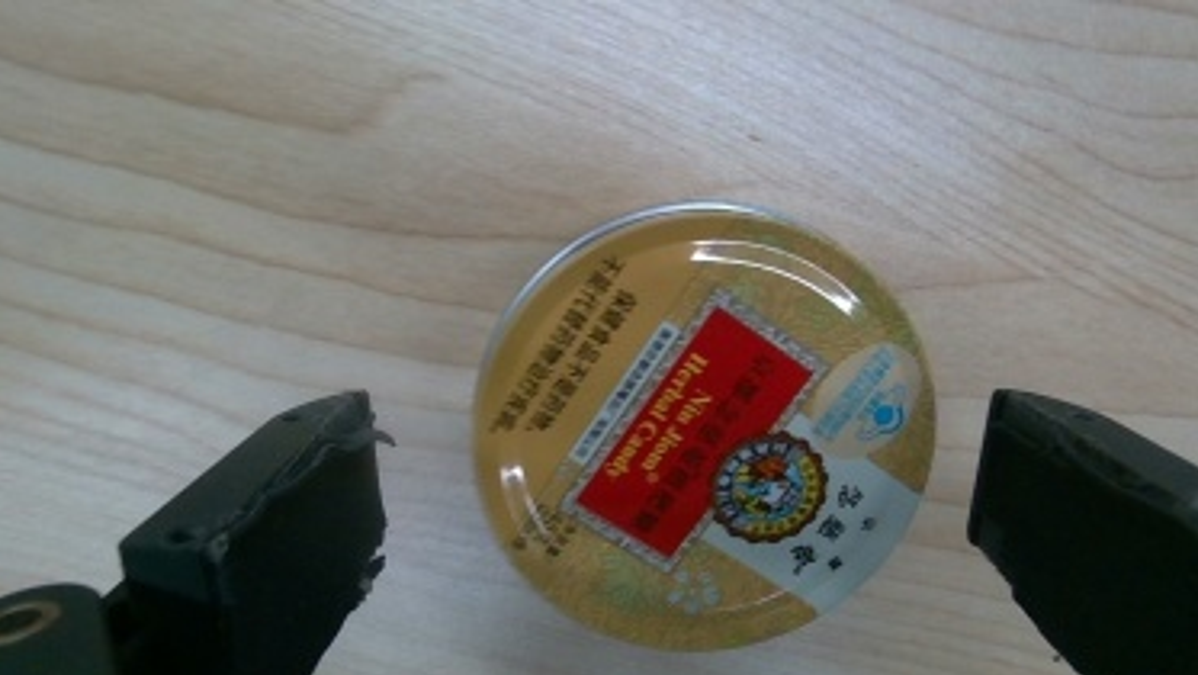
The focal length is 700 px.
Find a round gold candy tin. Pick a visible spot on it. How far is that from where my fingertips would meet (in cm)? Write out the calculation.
Where the fingertips would meet: at (673, 439), depth: about 11.2 cm
Round gold candy tin: at (708, 406), depth: about 10.2 cm
Ahead = object depth - fingertip depth = 10.2 - 11.2 = -1.0 cm
Right of the fingertips: about 0.4 cm
Down from the fingertips: about -0.5 cm
Total distance = sqrt(ahead^2 + right^2 + down^2) = sqrt((-1.0)^2 + 0.4^2 + (-0.5)^2) = 1.2 cm
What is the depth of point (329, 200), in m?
0.114
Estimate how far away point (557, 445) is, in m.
0.103
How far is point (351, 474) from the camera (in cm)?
8.3
